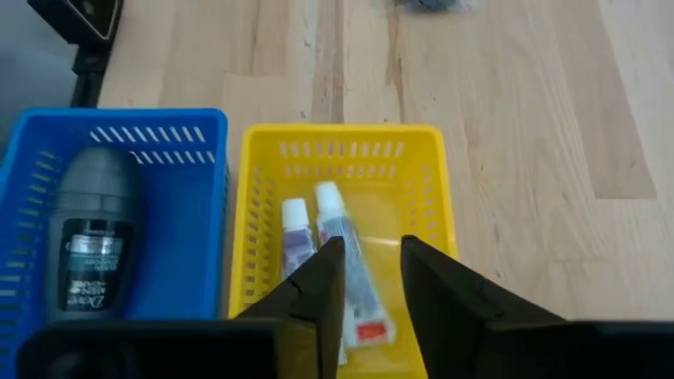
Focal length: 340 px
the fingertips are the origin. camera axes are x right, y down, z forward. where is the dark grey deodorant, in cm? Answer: [-14.2, -0.4, 7.6]
